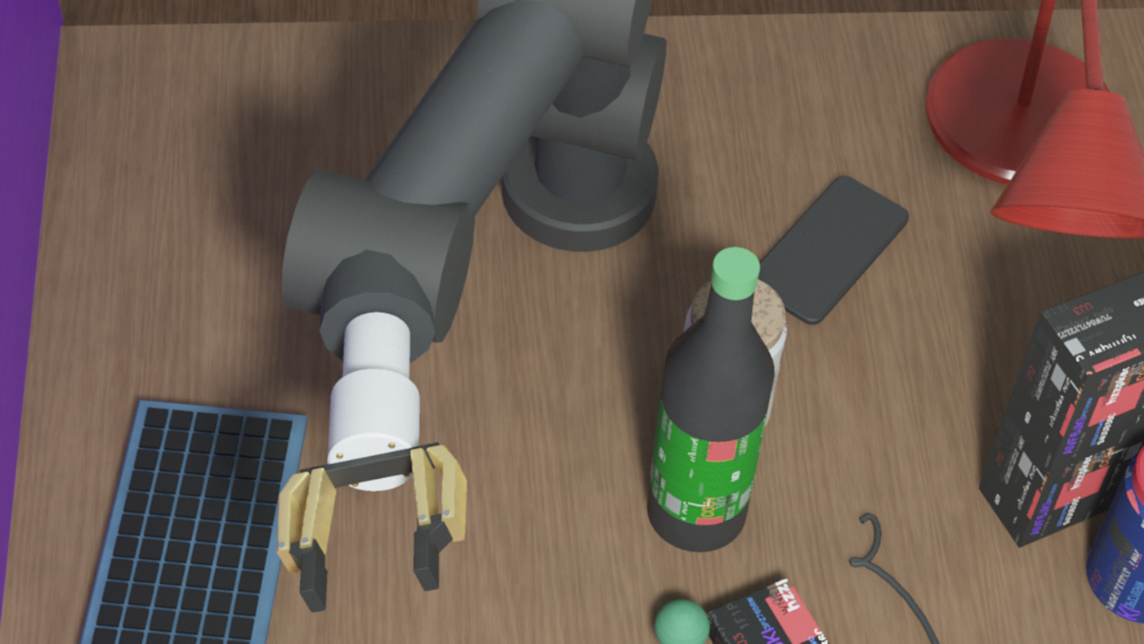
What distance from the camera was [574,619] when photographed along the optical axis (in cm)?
162.1

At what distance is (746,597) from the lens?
63.18 inches

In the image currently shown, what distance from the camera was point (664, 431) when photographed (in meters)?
1.565

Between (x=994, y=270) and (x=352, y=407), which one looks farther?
(x=994, y=270)

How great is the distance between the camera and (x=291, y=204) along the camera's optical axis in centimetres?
183.9

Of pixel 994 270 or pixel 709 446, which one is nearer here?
pixel 709 446

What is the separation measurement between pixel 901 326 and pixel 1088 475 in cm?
22.9

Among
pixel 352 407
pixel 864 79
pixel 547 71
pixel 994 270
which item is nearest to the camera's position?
pixel 352 407

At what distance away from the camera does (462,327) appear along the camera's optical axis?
1.772 meters

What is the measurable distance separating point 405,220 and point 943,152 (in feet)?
2.000

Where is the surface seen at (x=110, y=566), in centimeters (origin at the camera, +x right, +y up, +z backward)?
(-33.4, -17.7, -161.2)

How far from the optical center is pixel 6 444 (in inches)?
64.51

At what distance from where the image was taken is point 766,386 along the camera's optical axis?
1516 millimetres

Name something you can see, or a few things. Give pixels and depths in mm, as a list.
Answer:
- phone (831, 248): 1824 mm
- ball (681, 623): 1579 mm

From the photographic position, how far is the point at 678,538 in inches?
64.90

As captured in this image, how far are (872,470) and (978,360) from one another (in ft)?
0.463

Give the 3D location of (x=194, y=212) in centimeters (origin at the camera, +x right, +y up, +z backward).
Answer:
(-31.1, 9.0, -183.0)

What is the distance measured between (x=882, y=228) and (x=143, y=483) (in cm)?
63.6
